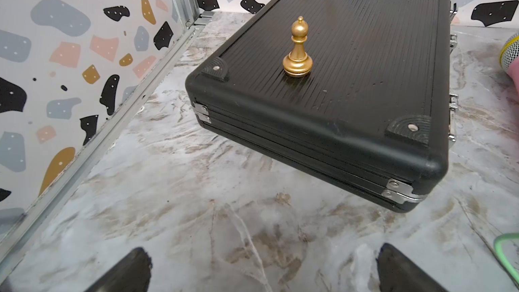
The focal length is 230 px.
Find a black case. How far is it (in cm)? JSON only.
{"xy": [328, 122], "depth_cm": 15.8}
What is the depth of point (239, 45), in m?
0.227
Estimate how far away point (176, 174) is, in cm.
21.2
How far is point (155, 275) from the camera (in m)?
0.161
